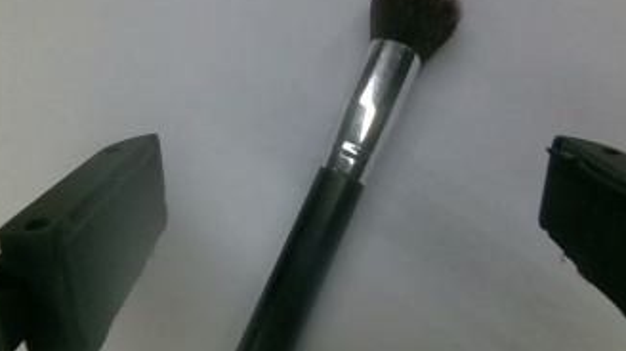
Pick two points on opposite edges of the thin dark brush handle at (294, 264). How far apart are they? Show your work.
Physical size ≈ 1.5 cm
Endpoints: (278, 257), (322, 277)
Size in pixels = √((322 - 278)² + (277 - 257)²) = 48 px
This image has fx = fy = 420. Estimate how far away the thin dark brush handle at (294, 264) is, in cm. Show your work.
Distance from the camera = focal length · physical size / size in pixels = 420 · 1.5 / 48 = 13.1 cm
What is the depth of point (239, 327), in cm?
13.9
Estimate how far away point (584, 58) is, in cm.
15.8
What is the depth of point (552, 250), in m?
0.137
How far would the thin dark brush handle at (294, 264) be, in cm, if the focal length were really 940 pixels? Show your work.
Distance from the camera = focal length · physical size / size in pixels = 940 · 1.5 / 48 = 29.4 cm
